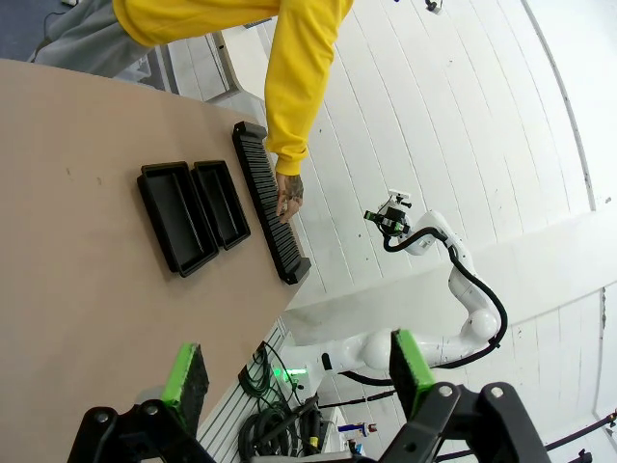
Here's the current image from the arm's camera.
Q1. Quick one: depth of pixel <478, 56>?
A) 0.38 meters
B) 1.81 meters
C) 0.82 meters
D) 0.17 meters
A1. B

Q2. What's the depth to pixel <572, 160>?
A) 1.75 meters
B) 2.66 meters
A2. A

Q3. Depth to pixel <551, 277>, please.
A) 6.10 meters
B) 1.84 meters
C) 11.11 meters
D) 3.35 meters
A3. B

